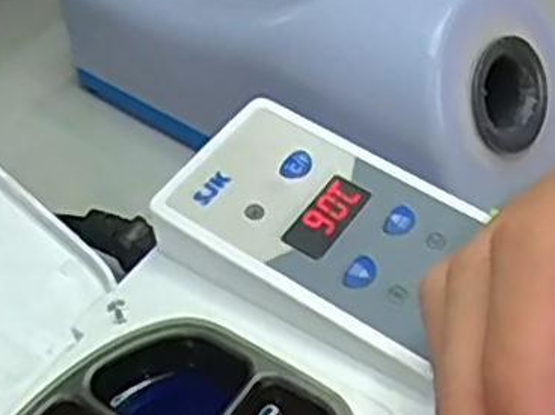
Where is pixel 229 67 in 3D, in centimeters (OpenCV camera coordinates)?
(-1.8, -5.2, 33.3)

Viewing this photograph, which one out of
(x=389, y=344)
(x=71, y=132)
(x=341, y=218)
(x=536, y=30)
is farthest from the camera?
(x=71, y=132)

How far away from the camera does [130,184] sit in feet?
1.257

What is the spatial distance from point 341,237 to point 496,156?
69 millimetres

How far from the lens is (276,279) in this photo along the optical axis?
10.21 inches

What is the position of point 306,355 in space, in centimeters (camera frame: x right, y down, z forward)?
(0.8, 4.1, 25.6)

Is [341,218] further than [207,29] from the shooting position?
No

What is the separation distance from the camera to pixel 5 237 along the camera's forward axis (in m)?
0.299

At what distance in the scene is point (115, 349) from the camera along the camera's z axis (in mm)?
259

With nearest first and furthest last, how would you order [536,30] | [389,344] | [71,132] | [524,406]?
[524,406]
[389,344]
[536,30]
[71,132]

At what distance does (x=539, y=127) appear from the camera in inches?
12.25

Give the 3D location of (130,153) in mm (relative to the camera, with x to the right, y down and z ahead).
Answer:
(-63, -23, 392)

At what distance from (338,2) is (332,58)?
23mm

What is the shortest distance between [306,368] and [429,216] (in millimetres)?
60

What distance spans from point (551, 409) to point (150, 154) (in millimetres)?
254

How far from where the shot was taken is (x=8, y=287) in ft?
0.963

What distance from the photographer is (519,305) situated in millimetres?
170

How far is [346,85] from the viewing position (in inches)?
12.23

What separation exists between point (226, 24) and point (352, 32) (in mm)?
48

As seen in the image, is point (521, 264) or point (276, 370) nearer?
point (521, 264)

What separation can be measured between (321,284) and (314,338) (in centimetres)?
1.6

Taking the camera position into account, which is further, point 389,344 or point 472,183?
point 472,183

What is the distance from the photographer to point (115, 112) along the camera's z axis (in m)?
0.405
